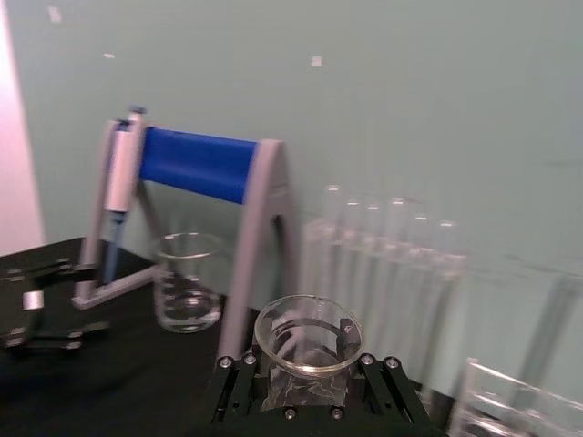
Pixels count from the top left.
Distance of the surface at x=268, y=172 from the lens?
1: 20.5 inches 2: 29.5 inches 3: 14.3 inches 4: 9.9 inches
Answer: 3
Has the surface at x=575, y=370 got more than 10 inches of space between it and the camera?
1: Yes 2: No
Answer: 1
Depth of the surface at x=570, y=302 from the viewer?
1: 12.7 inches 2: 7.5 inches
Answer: 1
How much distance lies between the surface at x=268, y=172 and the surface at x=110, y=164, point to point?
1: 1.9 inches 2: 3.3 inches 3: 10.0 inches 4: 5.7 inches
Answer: 3
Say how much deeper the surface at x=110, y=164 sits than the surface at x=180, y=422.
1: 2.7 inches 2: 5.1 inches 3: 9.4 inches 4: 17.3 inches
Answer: 2
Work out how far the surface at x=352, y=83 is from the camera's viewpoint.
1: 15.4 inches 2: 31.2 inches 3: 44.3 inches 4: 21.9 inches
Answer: 1
